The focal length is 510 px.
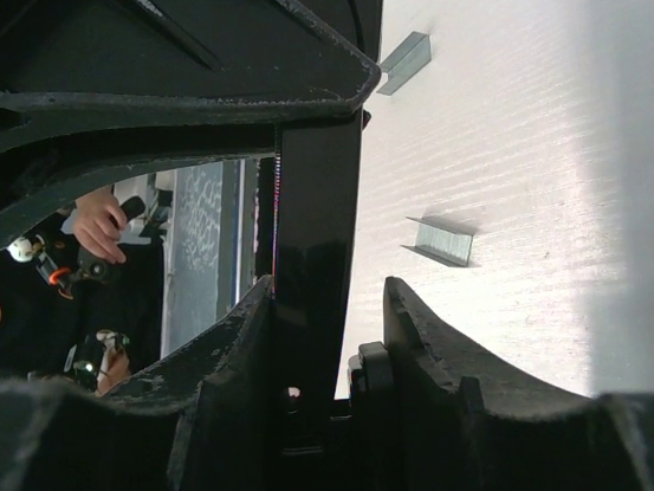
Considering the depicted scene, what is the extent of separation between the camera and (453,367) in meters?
0.084

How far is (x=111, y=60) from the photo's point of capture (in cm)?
11.1

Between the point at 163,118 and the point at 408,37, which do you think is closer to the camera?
the point at 163,118

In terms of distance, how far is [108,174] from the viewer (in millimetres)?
145

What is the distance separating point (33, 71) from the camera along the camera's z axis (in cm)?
11.0

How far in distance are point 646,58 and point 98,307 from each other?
1153 millimetres

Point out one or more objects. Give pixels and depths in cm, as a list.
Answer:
- stapler [316,207]: 11.8 cm

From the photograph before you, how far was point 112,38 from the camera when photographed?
0.367 ft

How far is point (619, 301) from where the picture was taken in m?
0.130

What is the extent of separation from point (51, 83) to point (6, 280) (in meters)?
1.114

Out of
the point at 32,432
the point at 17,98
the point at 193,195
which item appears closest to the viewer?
the point at 32,432

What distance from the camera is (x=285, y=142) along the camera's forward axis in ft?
0.381

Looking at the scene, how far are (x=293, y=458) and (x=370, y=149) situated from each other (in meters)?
0.175

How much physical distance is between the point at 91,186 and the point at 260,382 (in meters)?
0.086

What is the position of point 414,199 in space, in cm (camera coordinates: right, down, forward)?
(3.8, -2.0, 21.8)

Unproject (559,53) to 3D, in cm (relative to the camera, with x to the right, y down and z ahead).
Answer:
(7.1, -5.9, 15.1)

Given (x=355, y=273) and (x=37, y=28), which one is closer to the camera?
(x=37, y=28)

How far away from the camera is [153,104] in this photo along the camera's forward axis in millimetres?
109
